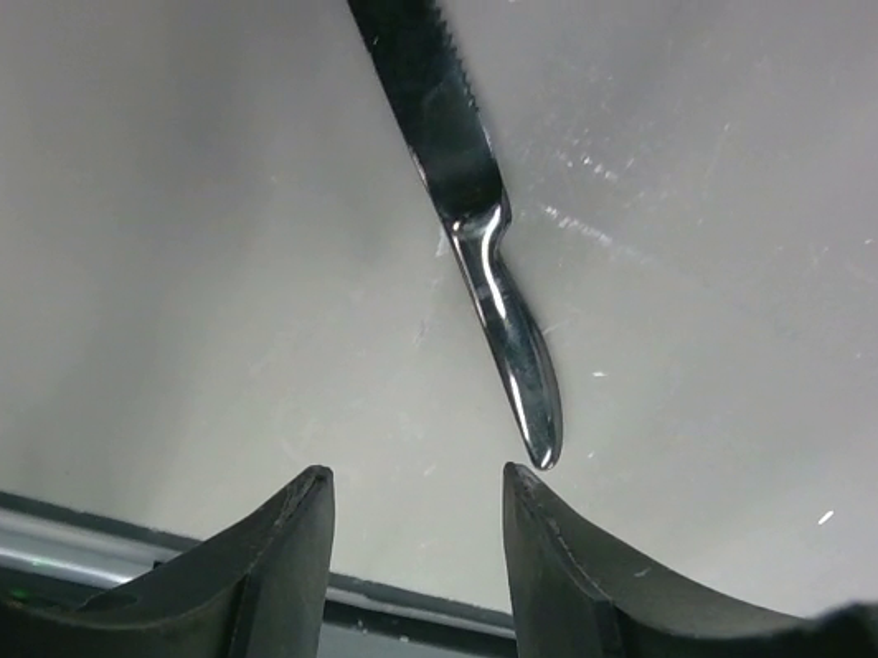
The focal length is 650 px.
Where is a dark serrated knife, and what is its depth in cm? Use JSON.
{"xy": [408, 40], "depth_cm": 15.0}
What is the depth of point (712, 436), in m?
0.241
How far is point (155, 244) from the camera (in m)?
0.183
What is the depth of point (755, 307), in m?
0.204
